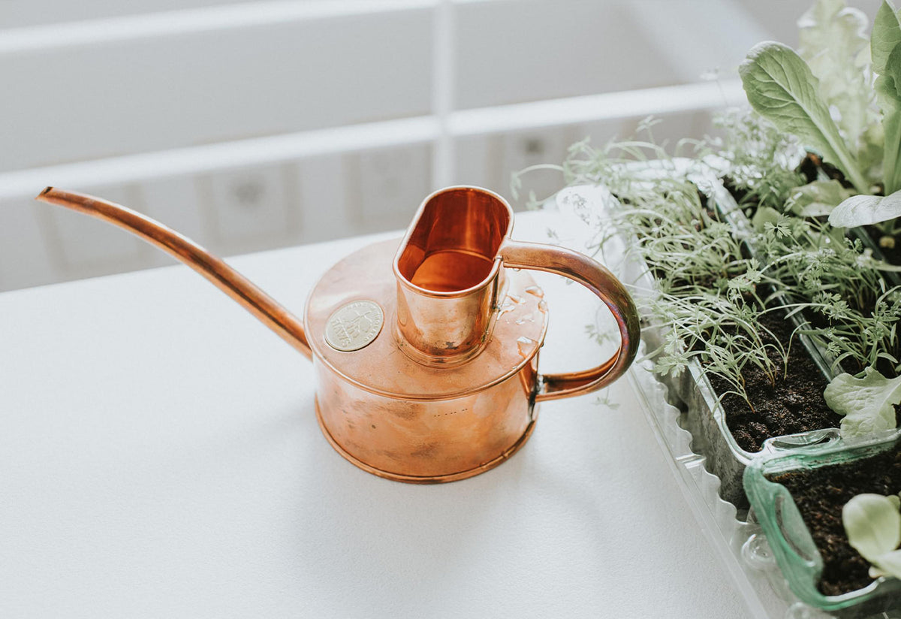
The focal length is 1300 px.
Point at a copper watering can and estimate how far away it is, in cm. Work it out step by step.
Pixel: (420, 335)
Opposite edges: (42, 200), (619, 375)
Size in the image = √((619 − 42)² + (375 − 200)²) = 603 px
Physical size ≈ 27.0 cm
Distance from the camera = focal length × physical size / size in the image = 1300 × 27.0 / 603 = 58.2 cm
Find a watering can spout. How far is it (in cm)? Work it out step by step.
Pixel: (190, 260)
Opposite edges: (49, 186), (309, 346)
Size in the image = √((309 − 49)² + (346 − 186)²) = 305 px
Physical size ≈ 13.8 cm
Distance from the camera = focal length × physical size / size in the image = 1300 × 13.8 / 305 = 58.8 cm
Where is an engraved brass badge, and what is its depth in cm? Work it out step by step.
Pixel: (354, 325)
Opposite edges: (326, 342), (381, 308)
Size in the image = √((381 − 326)² + (342 − 308)²) = 65 px
Physical size ≈ 2.9 cm
Distance from the camera = focal length × physical size / size in the image = 1300 × 2.9 / 65 = 58.0 cm
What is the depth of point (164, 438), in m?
0.63
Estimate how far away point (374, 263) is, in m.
0.62
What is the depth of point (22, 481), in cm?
61.3
